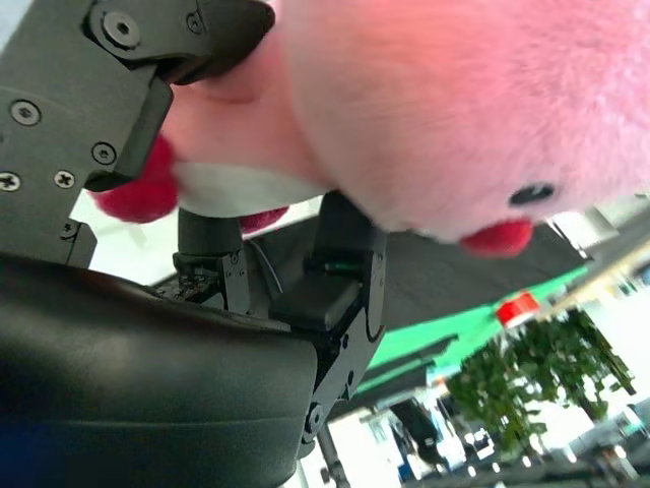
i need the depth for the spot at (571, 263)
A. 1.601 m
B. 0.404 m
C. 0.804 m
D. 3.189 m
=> C
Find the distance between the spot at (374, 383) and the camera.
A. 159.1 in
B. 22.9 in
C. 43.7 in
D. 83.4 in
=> C
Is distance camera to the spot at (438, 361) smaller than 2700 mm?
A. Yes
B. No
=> A
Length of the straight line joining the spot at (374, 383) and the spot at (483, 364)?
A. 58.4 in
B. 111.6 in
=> B
